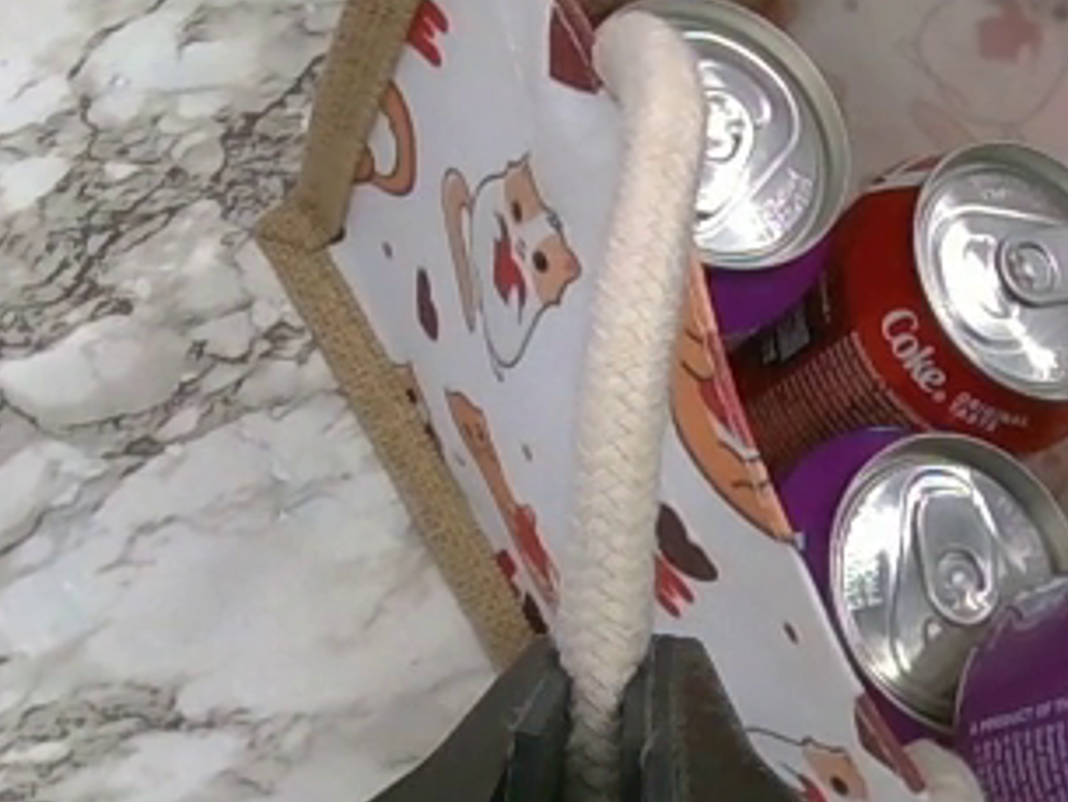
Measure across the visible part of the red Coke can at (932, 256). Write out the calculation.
Physical span ≈ 5.0 cm
Edges: (926, 163), (945, 428)
Span in pixels = √((945 − 926)² + (428 − 163)²) = 266 px
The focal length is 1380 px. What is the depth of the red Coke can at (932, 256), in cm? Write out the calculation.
Depth = focal length × physical span / span in pixels = 1380 × 5.0 / 266 = 25.9 cm
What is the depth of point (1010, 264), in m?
0.26
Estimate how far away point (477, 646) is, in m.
0.32
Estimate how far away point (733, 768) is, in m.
0.10
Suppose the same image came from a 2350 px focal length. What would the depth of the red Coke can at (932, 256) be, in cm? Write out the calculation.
Depth = focal length × physical span / span in pixels = 2350 × 5.0 / 266 = 44.2 cm
